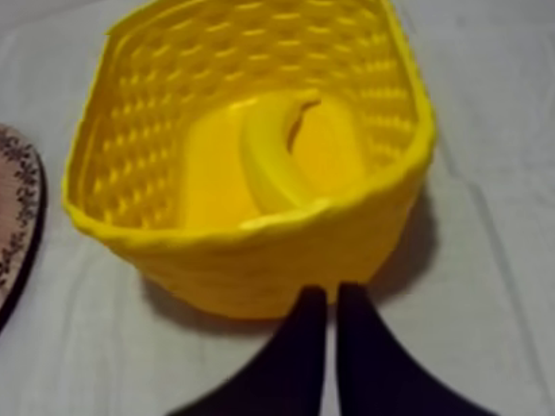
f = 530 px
> Point to a curved yellow toy banana.
[280, 151]
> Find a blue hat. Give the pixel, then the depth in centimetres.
I don't see any blue hat in this image.
